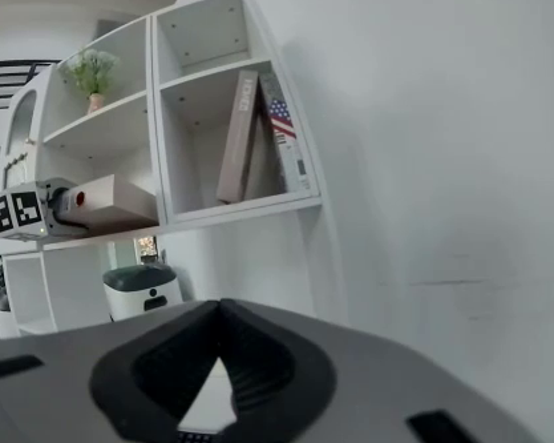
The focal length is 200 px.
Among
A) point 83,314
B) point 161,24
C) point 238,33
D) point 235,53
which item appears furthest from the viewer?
point 235,53

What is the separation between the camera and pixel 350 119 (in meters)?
0.49

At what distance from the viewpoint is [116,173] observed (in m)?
0.53

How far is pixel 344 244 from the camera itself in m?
0.56

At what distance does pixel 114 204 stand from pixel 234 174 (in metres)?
0.21

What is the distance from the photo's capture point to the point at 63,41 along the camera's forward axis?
1.04m

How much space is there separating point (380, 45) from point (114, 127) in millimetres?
734

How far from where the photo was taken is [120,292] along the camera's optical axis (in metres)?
0.98

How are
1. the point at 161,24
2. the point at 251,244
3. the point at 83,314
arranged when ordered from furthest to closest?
the point at 251,244
the point at 83,314
the point at 161,24

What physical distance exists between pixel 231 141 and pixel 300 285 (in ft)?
1.72

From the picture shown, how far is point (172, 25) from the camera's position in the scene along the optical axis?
0.37 metres

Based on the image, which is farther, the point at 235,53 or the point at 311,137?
the point at 235,53

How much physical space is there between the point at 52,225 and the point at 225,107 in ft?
1.62

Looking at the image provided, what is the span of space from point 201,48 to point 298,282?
878mm

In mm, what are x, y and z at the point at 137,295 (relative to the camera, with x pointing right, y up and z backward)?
(-833, -498, -1025)

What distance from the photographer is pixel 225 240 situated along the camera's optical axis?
3.283 feet

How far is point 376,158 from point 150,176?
64.9 cm

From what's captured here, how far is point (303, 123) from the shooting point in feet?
1.15

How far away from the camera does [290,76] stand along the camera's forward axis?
13.79 inches

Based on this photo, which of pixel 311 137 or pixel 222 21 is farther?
pixel 222 21

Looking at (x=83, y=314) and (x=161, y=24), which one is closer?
(x=161, y=24)

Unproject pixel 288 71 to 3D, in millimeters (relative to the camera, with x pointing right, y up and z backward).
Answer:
(40, 303, -350)

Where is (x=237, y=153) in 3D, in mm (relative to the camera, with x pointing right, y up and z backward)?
(-67, 120, -335)
